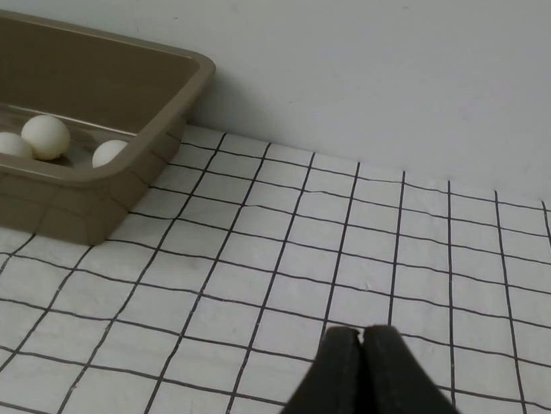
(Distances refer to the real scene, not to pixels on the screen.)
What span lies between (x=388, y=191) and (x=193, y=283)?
0.22 metres

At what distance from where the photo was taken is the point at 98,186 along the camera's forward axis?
445 mm

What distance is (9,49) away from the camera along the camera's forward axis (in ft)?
2.06

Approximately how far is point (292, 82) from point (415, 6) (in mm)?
141

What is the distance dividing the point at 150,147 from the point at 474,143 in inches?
12.32

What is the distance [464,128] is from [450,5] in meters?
0.12

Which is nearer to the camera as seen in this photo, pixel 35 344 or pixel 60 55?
pixel 35 344

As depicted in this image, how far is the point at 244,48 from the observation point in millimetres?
596

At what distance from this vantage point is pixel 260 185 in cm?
58.5

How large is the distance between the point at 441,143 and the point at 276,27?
196 mm

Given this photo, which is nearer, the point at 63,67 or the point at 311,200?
the point at 311,200

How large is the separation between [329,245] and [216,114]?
0.691 feet

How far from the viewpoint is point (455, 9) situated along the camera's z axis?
1.701 feet

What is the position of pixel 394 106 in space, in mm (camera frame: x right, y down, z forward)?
(117, -98, 587)

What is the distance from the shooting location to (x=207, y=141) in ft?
2.10

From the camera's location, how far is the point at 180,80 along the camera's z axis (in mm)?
598

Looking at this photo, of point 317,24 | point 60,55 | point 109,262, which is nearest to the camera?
point 109,262

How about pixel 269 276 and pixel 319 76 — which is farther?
pixel 319 76

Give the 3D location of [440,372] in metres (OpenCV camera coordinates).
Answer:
(0.117, 0.118, 0.420)

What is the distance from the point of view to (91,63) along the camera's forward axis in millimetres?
614

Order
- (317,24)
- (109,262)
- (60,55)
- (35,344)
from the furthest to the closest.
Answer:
1. (60,55)
2. (317,24)
3. (109,262)
4. (35,344)

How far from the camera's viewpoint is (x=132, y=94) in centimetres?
61.9

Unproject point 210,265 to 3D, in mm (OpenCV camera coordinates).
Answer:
(-51, 47, 493)
